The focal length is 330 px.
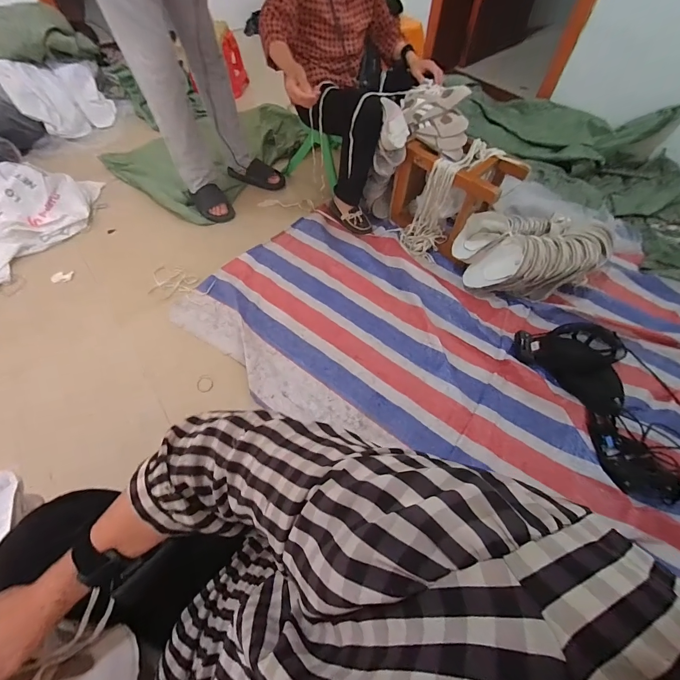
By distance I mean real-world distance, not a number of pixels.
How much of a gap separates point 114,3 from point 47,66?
1.212m

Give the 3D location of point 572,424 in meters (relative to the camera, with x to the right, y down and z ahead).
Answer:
(0.636, 0.231, 0.907)

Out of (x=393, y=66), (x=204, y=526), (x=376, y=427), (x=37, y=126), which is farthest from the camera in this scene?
(x=37, y=126)

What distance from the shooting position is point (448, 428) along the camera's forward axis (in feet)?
3.054

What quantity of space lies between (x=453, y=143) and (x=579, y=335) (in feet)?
2.473

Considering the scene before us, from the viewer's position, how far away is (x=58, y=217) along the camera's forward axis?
138.1 cm

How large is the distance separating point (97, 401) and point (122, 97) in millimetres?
2009

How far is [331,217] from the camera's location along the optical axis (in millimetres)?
1427

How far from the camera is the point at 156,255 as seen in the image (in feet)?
4.351

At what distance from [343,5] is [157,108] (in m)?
0.748

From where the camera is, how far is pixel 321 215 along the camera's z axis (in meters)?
1.449

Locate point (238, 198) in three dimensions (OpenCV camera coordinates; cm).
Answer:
(-46.4, -64.6, 151.5)

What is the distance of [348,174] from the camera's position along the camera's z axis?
48.76 inches

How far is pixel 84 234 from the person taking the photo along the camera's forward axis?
1.382 m

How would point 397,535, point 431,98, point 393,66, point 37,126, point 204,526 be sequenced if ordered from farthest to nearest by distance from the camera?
point 37,126 → point 393,66 → point 431,98 → point 204,526 → point 397,535

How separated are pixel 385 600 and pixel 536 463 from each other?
2.955 ft

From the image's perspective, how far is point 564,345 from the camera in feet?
3.110

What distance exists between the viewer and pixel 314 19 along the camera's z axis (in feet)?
3.634

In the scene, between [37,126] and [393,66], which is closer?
[393,66]

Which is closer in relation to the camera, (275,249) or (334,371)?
(334,371)

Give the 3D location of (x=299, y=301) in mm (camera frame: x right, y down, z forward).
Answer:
(-142, -136, 1178)

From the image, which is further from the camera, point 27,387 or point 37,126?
point 37,126

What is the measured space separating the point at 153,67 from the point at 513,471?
167.6cm
